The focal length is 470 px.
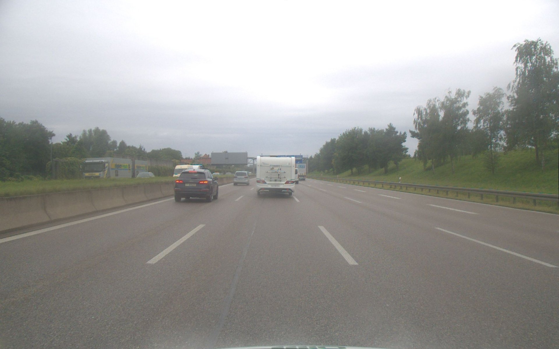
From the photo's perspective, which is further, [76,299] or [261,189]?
[261,189]

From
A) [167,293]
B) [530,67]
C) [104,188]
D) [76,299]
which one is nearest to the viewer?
[76,299]

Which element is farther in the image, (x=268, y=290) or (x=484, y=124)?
(x=484, y=124)

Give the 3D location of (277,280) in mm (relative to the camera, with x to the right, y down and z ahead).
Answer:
(-99, 1506, 6845)

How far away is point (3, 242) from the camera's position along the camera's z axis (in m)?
9.96

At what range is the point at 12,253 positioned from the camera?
8.64m

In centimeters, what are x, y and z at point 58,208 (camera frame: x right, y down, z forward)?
(-687, 106, 1431)

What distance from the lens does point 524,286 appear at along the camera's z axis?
667cm

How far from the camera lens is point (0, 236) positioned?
10867 millimetres

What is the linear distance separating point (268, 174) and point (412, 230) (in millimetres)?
15833

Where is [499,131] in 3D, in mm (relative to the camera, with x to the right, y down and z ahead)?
(23849, -4307, 52131)

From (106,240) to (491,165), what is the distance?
169 feet

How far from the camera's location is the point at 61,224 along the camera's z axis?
44.3ft

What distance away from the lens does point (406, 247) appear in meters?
10.0

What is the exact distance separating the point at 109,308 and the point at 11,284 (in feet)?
6.73

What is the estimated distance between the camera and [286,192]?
31.5 metres

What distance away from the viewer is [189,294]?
6006 millimetres

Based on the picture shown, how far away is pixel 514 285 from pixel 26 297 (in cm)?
655

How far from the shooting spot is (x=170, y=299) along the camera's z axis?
5770mm

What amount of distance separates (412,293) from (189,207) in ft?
51.7

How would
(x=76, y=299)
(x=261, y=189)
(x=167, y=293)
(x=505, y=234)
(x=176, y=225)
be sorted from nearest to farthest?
(x=76, y=299), (x=167, y=293), (x=505, y=234), (x=176, y=225), (x=261, y=189)

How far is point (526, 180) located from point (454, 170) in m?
21.3

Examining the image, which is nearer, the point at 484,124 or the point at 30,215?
the point at 30,215
